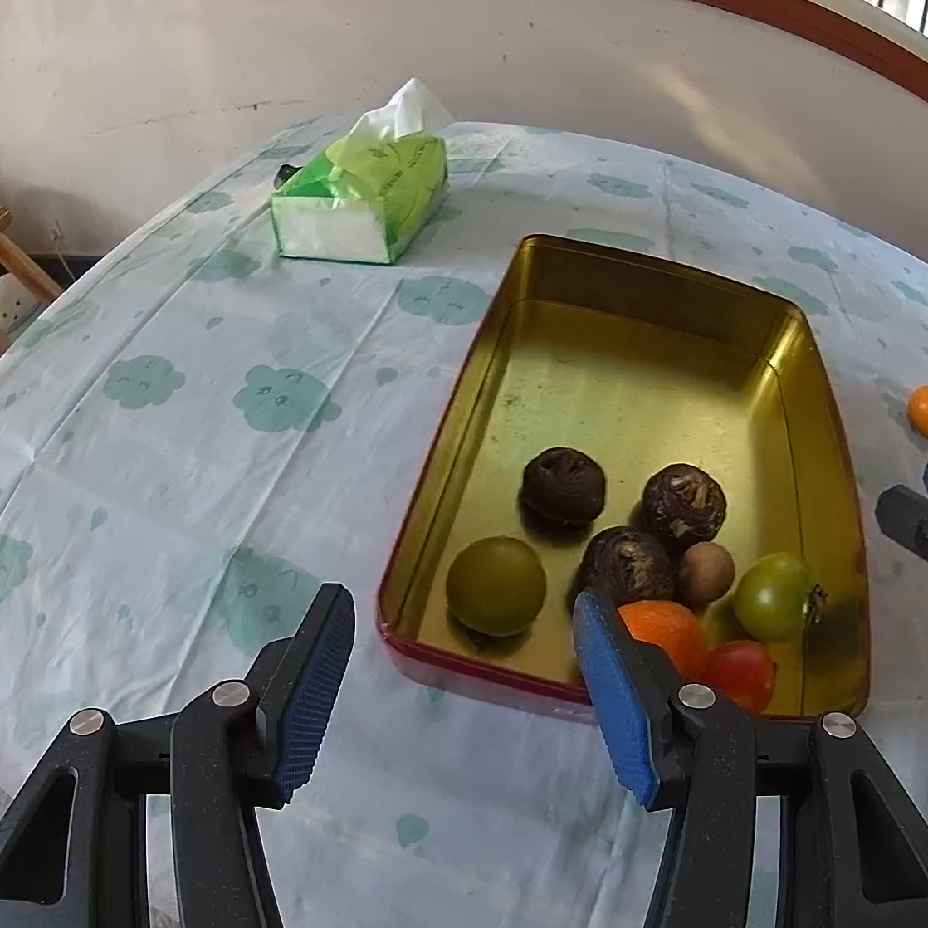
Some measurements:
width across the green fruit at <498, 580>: 3.6 centimetres
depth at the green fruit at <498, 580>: 17.1 centimetres
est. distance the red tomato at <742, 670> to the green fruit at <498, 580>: 9.6 centimetres
